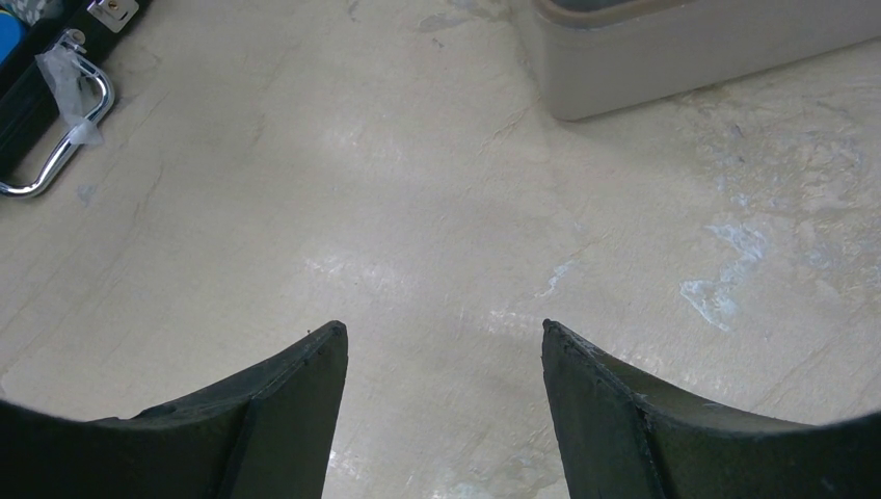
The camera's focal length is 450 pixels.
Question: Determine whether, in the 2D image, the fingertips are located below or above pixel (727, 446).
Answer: Above

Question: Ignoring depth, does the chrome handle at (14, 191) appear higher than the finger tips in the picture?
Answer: Yes

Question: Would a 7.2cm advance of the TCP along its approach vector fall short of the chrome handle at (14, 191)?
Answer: Yes

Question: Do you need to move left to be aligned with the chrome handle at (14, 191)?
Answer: Yes

